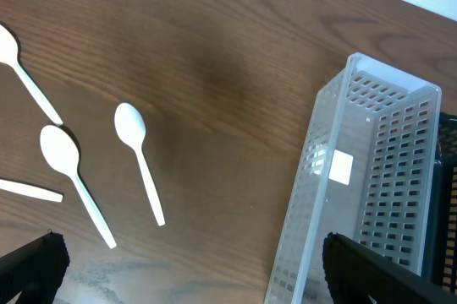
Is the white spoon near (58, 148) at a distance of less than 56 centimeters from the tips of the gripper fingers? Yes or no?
Yes
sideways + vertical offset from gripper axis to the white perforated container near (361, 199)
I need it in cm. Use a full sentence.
The alignment correction needed for the white perforated container near (361, 199) in the gripper's own frame is 24.5 centimeters right and 16.1 centimeters down.
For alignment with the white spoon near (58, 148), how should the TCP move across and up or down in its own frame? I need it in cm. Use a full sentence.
To line the gripper up with the white spoon near (58, 148) in its own frame, it should move 16.5 centimeters left and 7.3 centimeters down.
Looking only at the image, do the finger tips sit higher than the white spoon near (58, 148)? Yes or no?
No.
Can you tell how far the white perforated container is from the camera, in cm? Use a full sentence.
From the lens, the white perforated container is about 39.2 centimeters away.
